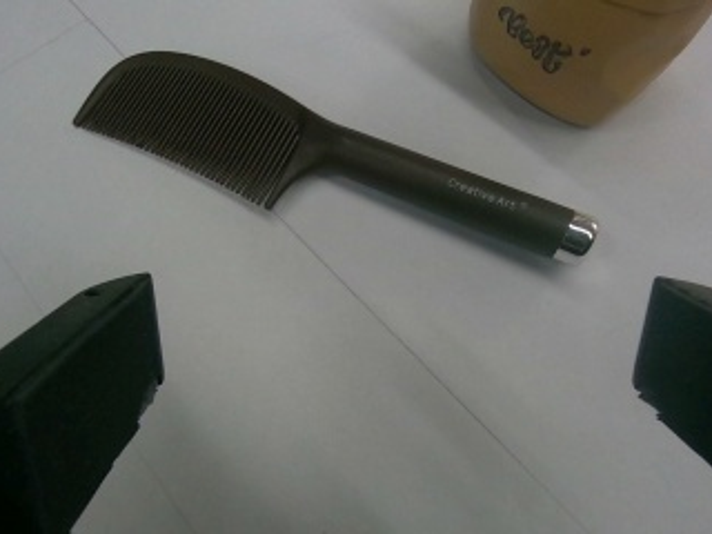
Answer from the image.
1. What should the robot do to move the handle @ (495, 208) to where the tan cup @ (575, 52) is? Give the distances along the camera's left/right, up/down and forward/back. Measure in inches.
1 inch to the right / 2 inches up / 0 inches back
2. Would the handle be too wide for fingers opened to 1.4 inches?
No
